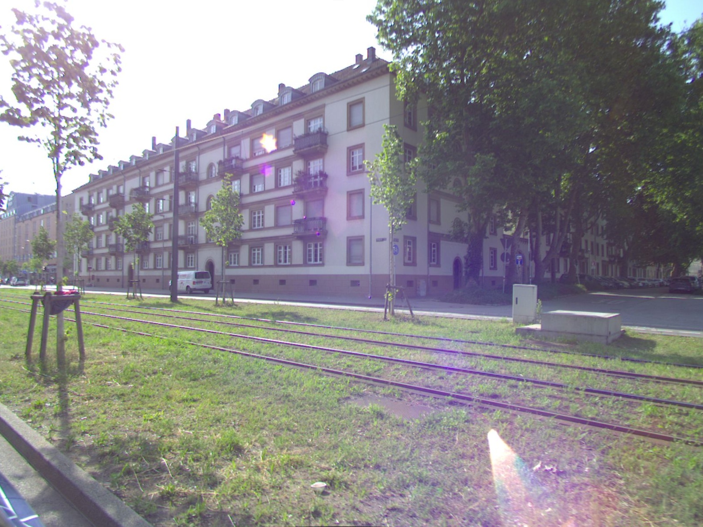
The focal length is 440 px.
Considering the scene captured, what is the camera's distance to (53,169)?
707cm

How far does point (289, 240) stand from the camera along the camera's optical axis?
3524cm

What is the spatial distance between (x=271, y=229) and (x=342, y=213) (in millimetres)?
8053

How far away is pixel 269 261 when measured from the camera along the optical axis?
36898 mm

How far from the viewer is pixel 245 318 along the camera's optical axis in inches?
643

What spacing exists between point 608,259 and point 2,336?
8717 cm

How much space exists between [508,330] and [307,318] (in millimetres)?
6880

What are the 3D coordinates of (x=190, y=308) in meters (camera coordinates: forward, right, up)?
(20.57, -7.65, -2.10)

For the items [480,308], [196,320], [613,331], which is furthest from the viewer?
[480,308]

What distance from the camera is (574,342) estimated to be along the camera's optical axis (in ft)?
32.3

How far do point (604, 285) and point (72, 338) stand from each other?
4811 centimetres

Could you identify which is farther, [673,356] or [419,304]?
[419,304]

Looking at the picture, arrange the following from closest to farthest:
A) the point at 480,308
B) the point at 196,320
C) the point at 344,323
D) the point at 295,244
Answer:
1. the point at 344,323
2. the point at 196,320
3. the point at 480,308
4. the point at 295,244

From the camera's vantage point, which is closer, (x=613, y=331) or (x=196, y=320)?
(x=613, y=331)

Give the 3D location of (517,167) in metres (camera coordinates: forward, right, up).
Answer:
(23.83, 8.95, 5.05)

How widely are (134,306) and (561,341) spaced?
20.6 metres

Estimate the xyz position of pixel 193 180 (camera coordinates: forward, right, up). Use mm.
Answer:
(44795, -16273, 8305)

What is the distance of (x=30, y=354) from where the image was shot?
7594 millimetres

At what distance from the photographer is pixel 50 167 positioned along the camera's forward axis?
701 centimetres

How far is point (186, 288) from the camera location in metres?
37.5

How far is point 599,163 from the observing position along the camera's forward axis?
1286 inches

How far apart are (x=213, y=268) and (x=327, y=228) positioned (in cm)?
1570

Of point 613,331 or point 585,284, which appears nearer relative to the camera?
point 613,331
